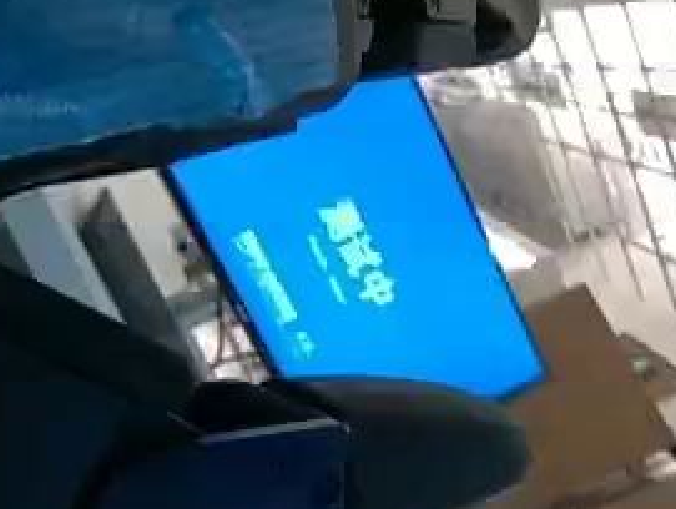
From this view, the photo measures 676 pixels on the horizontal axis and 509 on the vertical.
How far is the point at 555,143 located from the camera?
6133 millimetres

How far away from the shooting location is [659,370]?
16.381 ft

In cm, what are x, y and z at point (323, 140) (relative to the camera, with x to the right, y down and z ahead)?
(-1.8, -14.4, 126.9)

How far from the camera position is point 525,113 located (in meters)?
6.127

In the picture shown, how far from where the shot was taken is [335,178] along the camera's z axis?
4.208 feet

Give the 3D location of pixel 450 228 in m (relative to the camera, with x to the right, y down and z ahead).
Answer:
(0.152, -0.034, 1.321)

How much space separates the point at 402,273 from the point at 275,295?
174 mm

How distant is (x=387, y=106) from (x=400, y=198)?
122 millimetres

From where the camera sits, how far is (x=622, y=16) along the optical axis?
506.0cm

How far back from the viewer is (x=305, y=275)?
1.305 m

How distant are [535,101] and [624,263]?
3.790ft

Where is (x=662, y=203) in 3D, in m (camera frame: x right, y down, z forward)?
(1.801, -0.281, 5.404)

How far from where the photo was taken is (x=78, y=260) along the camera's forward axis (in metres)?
1.071

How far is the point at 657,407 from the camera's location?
175.93 inches

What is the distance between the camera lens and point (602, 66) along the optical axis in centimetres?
536.6
